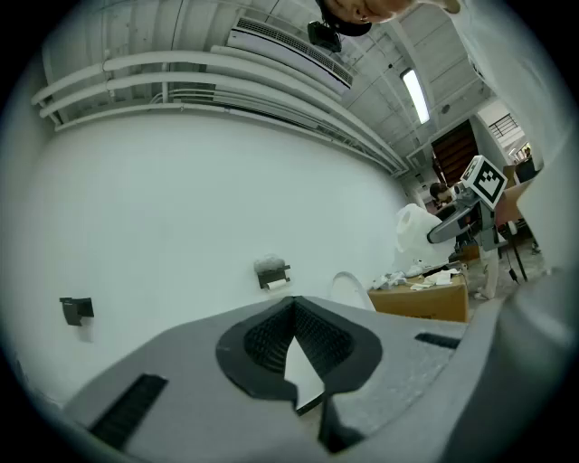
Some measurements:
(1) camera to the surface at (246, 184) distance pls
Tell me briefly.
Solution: Roughly 35.1 inches from the viewpoint.
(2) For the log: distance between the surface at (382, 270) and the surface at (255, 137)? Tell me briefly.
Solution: ~76.6 inches
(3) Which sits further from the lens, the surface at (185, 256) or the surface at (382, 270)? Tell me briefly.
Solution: the surface at (382, 270)
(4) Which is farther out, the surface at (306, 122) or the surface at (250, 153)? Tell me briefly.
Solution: Looks like the surface at (306, 122).
